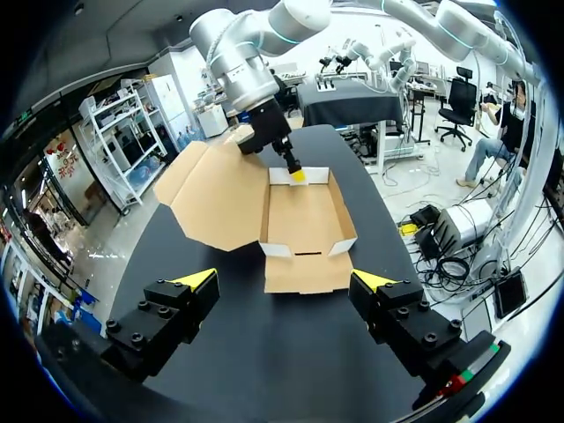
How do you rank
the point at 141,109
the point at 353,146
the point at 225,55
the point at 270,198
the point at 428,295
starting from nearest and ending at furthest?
the point at 225,55 < the point at 270,198 < the point at 428,295 < the point at 353,146 < the point at 141,109

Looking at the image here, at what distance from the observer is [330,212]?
362mm

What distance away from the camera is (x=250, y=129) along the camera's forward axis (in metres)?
1.616

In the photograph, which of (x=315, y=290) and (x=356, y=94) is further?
(x=356, y=94)

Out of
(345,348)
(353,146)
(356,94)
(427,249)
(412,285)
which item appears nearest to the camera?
(412,285)

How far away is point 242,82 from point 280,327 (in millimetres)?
394

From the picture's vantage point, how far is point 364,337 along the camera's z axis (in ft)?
0.614

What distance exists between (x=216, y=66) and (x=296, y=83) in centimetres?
416.2

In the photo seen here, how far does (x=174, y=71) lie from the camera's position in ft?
10.178

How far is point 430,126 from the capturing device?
2.190 metres

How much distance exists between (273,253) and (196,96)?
17.179ft

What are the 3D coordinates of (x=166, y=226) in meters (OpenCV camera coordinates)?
(-0.344, 0.057, 0.470)

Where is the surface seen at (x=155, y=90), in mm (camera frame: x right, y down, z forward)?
(-2711, -2463, 2654)

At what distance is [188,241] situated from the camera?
401mm

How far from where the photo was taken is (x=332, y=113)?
112.5 centimetres

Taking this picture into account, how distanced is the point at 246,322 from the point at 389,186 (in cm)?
159.9

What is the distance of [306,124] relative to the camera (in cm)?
120.1

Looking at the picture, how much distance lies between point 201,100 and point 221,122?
110.9 cm

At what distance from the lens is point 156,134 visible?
2868 mm

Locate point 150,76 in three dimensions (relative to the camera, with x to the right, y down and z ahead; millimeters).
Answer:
(-2978, -2913, 2549)

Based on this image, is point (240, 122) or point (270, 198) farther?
point (240, 122)

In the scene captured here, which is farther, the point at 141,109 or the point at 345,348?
the point at 141,109

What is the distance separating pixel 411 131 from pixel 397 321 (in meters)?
2.099
